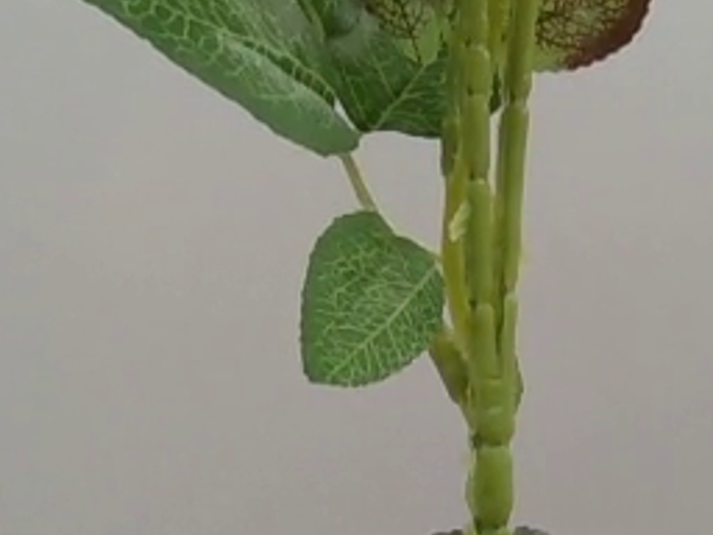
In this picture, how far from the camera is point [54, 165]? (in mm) 558 mm
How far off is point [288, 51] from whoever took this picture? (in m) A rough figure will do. 0.13 m
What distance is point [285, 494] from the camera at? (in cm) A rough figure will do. 50 cm
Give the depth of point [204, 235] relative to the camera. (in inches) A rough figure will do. 21 in
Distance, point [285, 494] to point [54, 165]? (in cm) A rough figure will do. 20 cm
